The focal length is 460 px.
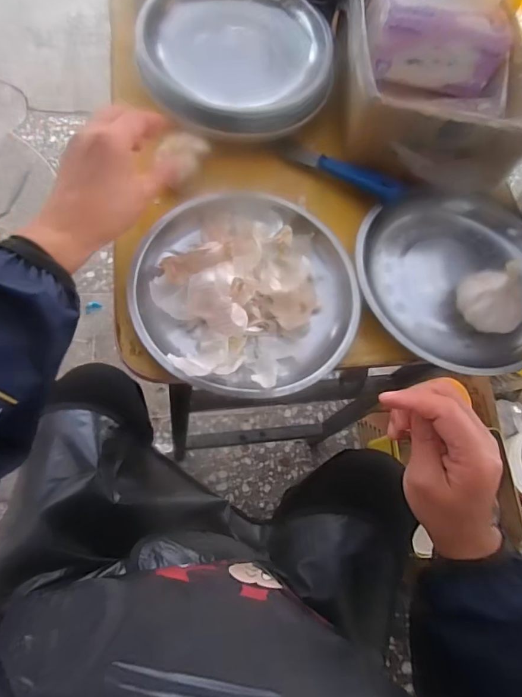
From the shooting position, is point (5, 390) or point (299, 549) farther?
point (299, 549)

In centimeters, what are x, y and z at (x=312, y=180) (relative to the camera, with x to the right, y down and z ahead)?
(4.9, -16.3, 44.2)

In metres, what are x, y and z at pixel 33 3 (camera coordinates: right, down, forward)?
(-0.706, -1.070, 1.339)

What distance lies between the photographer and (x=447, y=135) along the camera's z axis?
1.295 ft

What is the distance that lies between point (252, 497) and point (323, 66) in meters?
0.81

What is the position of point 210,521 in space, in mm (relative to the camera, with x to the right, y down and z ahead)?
(-60, 198, 549)

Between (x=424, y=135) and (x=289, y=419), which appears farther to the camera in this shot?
(x=289, y=419)

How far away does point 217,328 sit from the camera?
0.37m

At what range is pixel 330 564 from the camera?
1.751ft

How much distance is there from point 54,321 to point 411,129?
0.33m

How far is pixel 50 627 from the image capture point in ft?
0.71

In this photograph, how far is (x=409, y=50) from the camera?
41.9 cm

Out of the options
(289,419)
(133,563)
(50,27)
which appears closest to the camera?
(133,563)

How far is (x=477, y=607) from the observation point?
12.12 inches

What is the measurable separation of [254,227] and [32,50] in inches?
53.58

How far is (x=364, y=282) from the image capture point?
39.8 cm

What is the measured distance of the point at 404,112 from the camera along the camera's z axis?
1.235ft

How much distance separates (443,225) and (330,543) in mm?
365

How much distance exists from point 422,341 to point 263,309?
136 millimetres

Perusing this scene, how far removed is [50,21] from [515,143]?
151.1 centimetres

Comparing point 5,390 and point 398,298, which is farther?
point 398,298

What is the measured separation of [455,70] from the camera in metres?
0.43

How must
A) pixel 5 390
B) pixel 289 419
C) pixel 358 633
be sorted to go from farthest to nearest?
1. pixel 289 419
2. pixel 358 633
3. pixel 5 390
